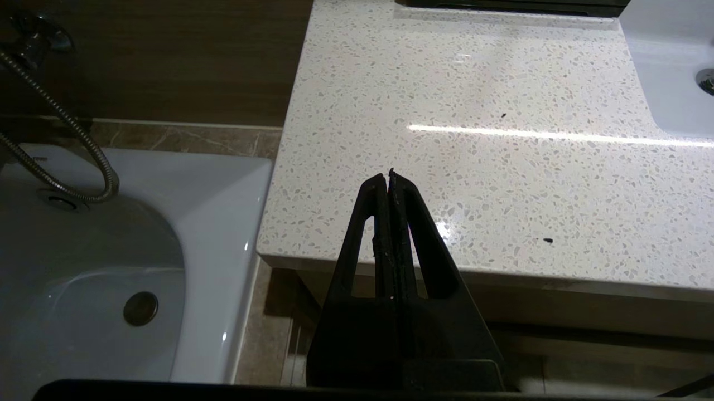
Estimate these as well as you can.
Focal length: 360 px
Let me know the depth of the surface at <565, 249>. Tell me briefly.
It's roughly 10.2 in from the lens.
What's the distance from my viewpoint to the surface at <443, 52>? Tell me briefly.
13.8 in.
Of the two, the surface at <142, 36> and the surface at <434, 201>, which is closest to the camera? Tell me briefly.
The surface at <434, 201>, it seems.
